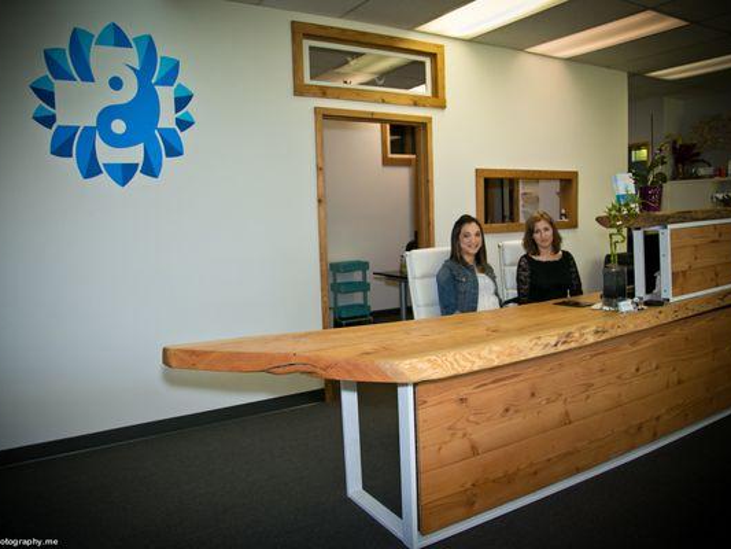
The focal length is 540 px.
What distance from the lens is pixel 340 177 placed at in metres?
6.80

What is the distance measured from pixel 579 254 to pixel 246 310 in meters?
3.62

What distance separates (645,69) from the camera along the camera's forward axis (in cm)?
581

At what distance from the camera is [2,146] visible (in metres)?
2.92

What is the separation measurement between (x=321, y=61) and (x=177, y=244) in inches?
97.6

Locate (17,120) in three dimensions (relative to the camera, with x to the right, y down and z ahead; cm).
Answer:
(-193, -86, 294)

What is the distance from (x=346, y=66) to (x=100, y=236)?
3.01 meters

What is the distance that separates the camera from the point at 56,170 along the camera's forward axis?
3.04m

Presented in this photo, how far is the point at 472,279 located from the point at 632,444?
3.87ft

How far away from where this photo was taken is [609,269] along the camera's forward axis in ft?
8.77

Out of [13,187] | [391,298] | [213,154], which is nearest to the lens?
[13,187]

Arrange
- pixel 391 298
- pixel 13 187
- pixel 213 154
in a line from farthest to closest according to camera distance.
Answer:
pixel 391 298 → pixel 213 154 → pixel 13 187

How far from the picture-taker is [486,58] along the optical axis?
4.73 meters

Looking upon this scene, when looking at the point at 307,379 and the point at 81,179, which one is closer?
the point at 81,179

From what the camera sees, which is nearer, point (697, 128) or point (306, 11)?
point (306, 11)

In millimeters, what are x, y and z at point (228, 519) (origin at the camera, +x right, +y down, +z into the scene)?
(-603, 1074, 2363)

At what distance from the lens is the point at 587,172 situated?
5637mm

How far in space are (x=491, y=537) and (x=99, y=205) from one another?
272cm

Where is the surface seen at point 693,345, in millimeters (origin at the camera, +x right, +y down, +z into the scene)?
(1758, 379, 2979)

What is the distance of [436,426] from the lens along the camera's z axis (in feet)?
6.63

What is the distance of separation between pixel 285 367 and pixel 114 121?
2183mm

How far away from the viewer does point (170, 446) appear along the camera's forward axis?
3.21 m

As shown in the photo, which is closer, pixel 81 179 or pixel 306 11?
pixel 81 179
